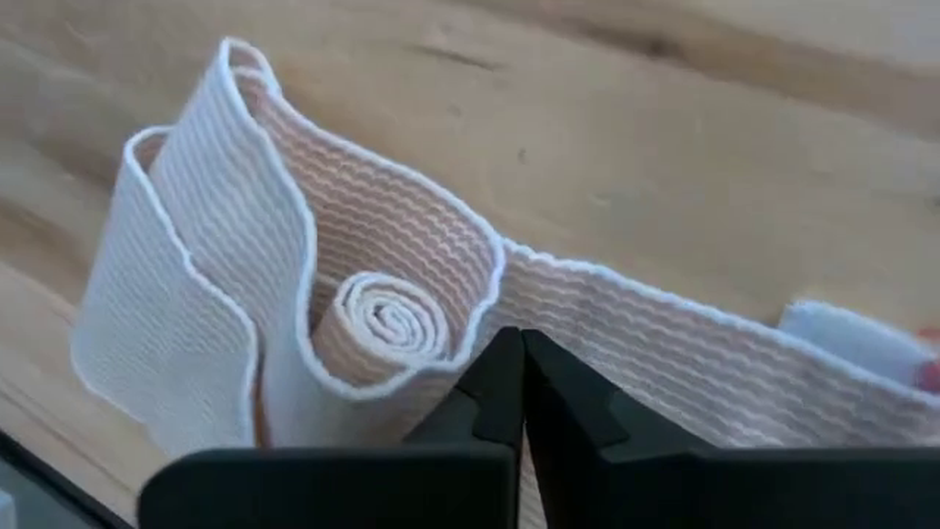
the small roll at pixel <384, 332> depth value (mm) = 109
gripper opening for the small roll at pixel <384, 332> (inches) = 1.2
